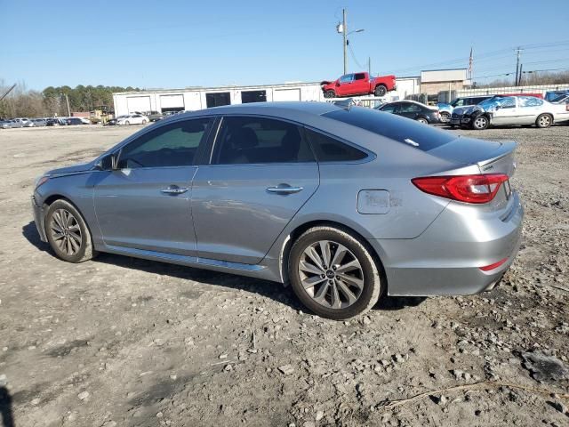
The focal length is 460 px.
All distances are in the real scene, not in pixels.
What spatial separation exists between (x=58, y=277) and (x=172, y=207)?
1589mm

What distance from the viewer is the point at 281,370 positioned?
9.61 feet

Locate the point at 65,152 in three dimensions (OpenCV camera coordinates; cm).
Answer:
(-803, -223, 1698)

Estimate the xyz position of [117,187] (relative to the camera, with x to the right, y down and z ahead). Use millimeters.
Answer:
(-1606, -253, 4465)

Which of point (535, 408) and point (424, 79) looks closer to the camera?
point (535, 408)

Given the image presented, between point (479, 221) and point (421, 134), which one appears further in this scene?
point (421, 134)

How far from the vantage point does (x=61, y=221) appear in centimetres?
500

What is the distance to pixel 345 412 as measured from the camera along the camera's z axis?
2.52 m

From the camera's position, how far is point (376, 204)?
3.20 m

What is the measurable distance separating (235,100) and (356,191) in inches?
2634

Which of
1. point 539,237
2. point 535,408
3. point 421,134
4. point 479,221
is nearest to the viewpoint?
point 535,408

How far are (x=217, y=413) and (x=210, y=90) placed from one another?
71.4 meters

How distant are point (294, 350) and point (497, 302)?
1.72 meters

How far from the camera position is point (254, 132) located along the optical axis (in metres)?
3.86

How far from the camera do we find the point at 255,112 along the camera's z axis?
392 centimetres

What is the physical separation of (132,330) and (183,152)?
1.59m

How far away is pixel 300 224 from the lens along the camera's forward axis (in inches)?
137

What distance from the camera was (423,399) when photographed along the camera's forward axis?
2.57 meters

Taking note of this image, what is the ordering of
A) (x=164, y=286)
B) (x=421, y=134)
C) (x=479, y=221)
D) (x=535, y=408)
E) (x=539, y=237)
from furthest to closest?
(x=539, y=237) > (x=164, y=286) > (x=421, y=134) > (x=479, y=221) > (x=535, y=408)

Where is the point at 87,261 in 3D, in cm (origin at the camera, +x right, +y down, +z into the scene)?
(-217, 53, 510)

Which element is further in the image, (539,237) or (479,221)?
(539,237)

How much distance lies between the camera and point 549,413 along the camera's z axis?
2.42m

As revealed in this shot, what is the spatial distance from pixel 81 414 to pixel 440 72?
78.3m
